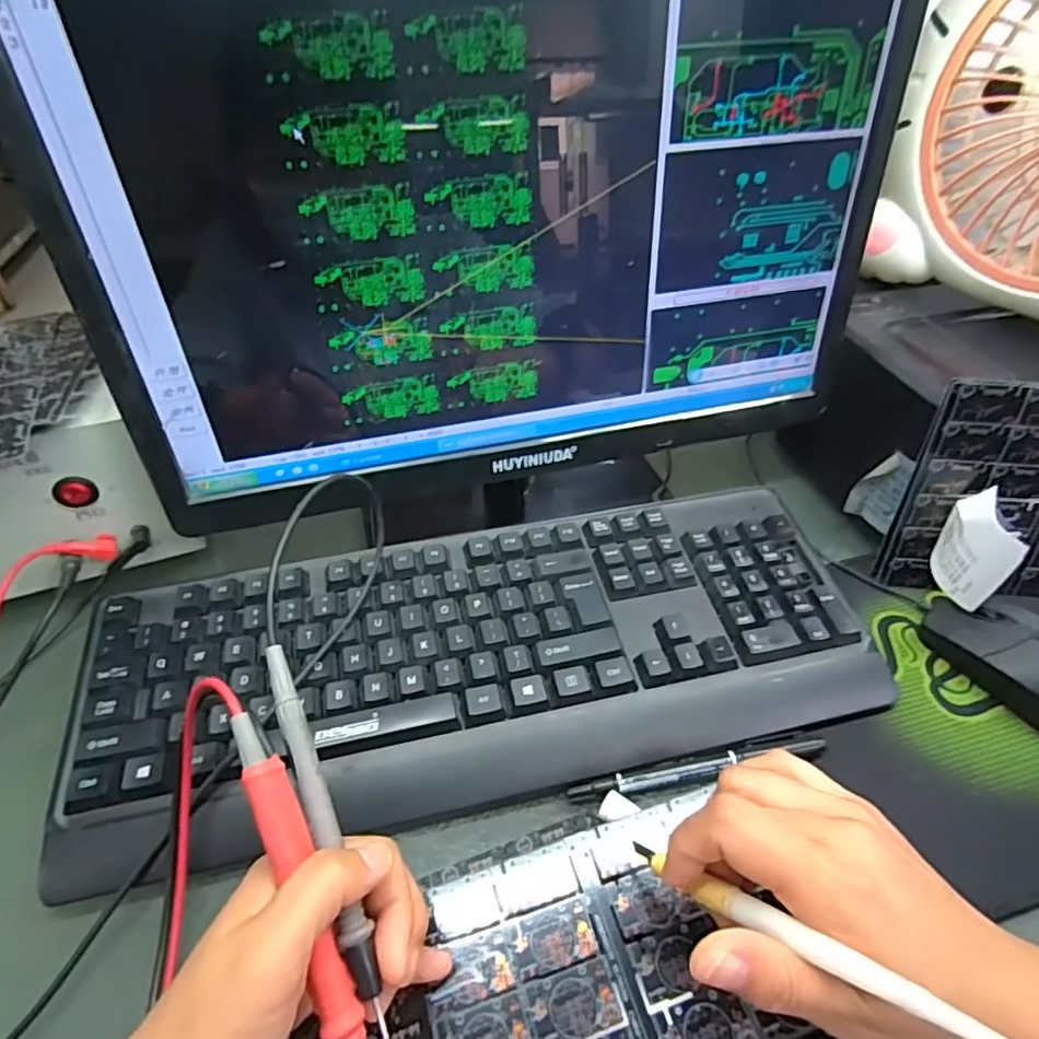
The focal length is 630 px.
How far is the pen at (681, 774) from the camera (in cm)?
32.9
